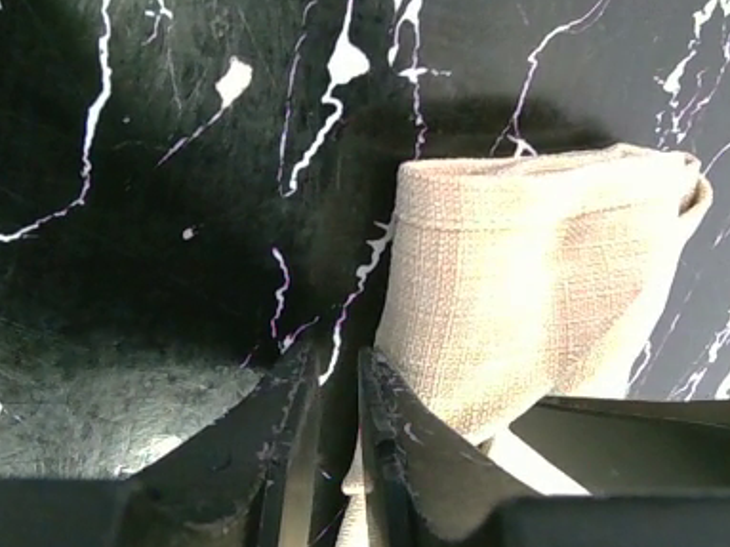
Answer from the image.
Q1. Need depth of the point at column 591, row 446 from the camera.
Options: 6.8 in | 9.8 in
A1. 6.8 in

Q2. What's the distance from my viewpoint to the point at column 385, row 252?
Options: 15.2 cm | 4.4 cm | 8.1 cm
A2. 15.2 cm

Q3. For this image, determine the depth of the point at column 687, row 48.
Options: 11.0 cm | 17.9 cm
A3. 17.9 cm

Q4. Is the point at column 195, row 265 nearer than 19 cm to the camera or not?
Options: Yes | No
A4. Yes

